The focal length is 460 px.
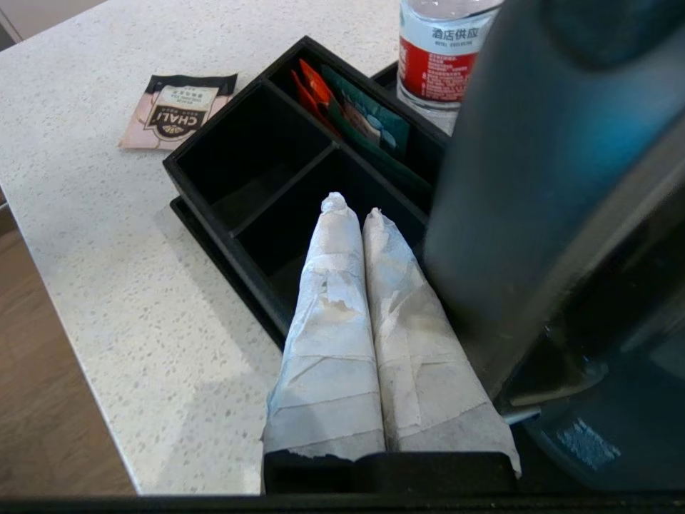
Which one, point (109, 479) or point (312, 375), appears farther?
point (109, 479)

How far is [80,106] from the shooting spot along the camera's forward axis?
16.56 inches

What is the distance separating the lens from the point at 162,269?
31.1cm

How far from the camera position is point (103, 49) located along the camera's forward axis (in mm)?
469

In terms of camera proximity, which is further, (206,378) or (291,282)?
(291,282)

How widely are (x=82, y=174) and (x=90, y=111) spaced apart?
82 millimetres

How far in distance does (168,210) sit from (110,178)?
70mm

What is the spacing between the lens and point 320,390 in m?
0.08

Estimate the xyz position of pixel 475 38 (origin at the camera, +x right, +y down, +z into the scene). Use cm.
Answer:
(7.2, -11.8, 25.1)

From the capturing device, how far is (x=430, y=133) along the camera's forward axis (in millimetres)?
244

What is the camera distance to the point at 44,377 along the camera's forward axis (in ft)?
3.65

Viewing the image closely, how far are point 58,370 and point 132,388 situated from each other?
105.8 centimetres

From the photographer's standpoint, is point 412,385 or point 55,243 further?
point 55,243

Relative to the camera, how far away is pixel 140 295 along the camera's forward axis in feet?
0.99

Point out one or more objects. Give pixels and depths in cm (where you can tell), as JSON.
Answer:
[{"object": "pale-pink tea sachet", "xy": [175, 110], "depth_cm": 40.1}, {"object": "black kettle", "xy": [562, 179]}]

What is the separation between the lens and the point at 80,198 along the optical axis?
356 millimetres

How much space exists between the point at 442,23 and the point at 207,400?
0.793ft

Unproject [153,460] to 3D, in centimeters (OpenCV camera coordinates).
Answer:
(-10.3, 11.1, 24.4)
